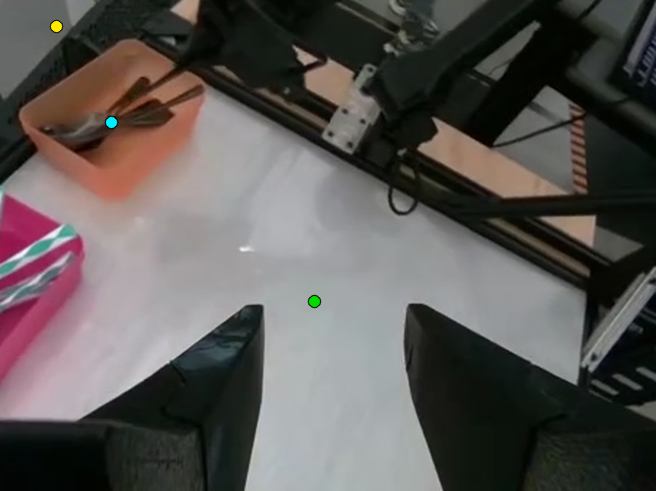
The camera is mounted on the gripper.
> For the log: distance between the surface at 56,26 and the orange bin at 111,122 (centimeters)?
Roughly 151.4 centimetres
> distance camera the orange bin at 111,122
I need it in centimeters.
Roughly 55.9 centimetres
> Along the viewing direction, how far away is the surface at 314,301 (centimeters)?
Roughly 55.4 centimetres
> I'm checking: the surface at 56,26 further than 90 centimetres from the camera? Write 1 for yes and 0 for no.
1
